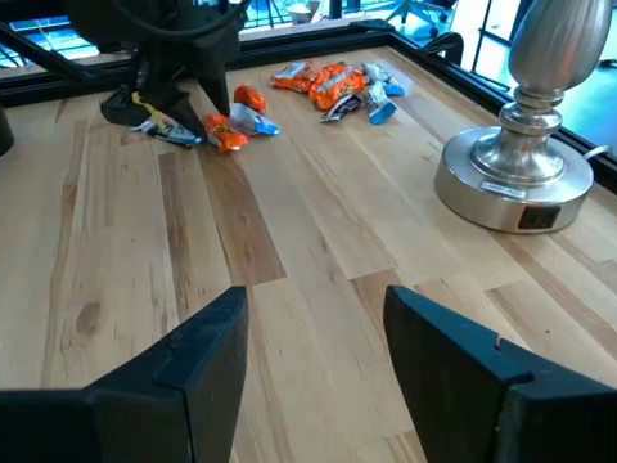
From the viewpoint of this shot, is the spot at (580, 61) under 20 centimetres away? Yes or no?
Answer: no
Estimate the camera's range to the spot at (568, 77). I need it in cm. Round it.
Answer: approx. 32 centimetres
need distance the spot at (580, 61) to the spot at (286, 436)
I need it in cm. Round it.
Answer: approx. 33 centimetres
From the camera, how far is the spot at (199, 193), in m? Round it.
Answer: approx. 0.42 metres
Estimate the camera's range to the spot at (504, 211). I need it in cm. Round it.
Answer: approx. 36 centimetres
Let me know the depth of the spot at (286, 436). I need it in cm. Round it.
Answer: approx. 24 centimetres
